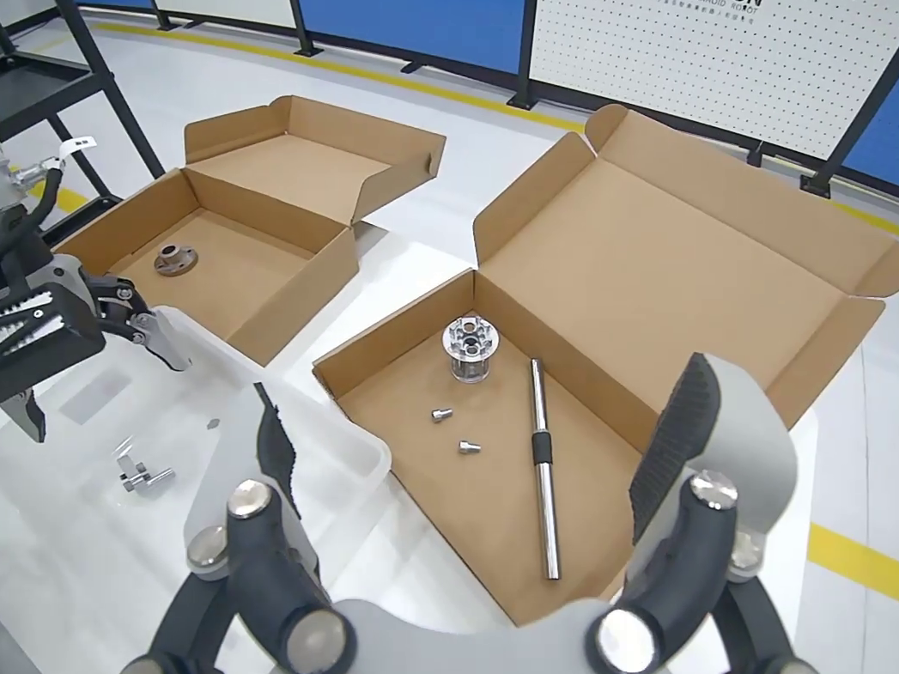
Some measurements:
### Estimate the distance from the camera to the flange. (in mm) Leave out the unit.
535

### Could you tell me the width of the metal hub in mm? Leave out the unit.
53

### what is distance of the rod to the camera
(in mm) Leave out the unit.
391

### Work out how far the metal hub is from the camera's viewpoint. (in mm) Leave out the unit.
415

